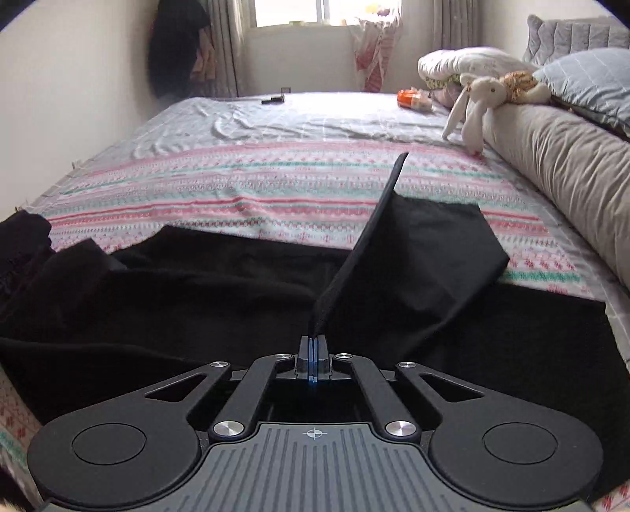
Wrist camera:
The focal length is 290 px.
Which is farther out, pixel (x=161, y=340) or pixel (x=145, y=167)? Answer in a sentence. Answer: It's pixel (x=145, y=167).
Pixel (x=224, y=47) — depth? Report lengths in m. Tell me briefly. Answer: About 1.720 m.
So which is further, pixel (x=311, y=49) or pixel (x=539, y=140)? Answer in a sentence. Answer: Pixel (x=311, y=49) is further away.
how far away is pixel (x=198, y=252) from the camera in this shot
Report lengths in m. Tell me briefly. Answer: Estimated at 0.317 m.
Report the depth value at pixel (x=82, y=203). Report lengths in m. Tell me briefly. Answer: 0.523 m, roughly.
